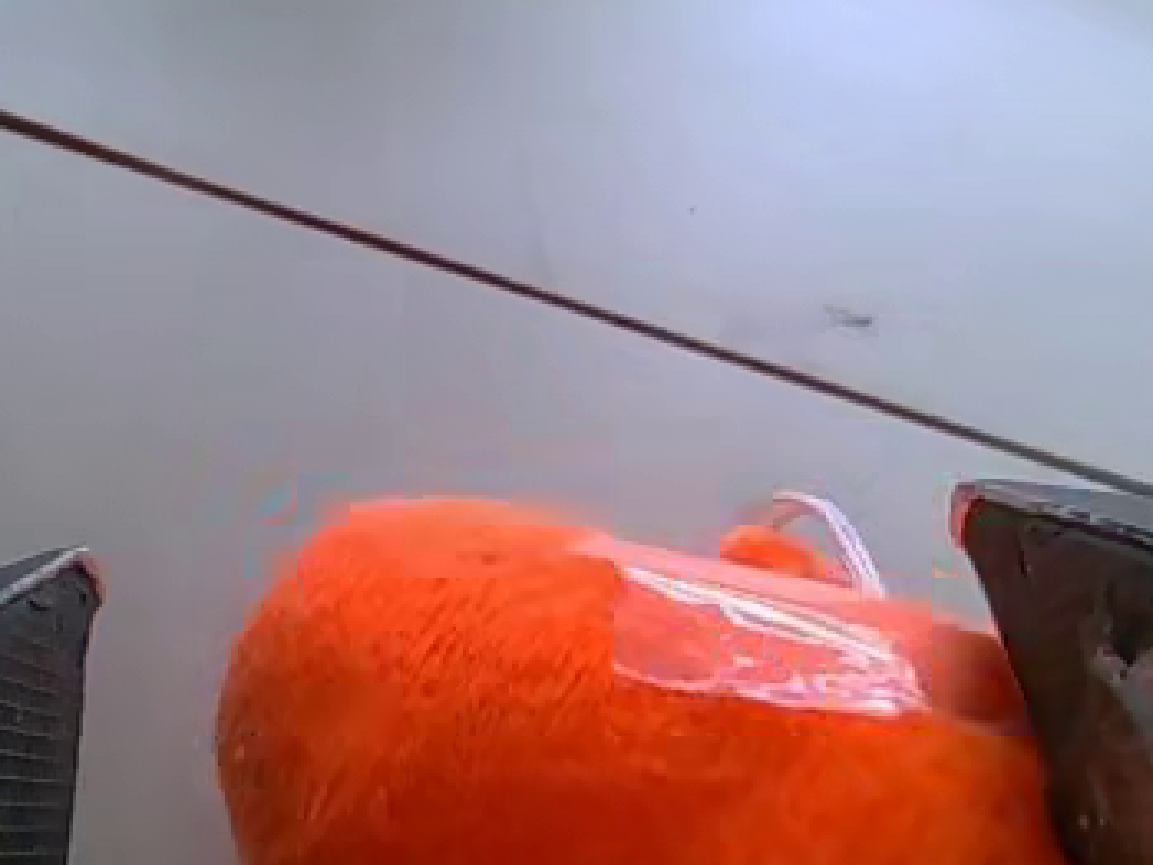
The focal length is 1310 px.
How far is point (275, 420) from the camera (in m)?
0.157
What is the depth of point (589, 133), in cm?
20.7
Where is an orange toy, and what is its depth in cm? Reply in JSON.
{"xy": [702, 817], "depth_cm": 8.9}
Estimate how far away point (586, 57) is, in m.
0.223
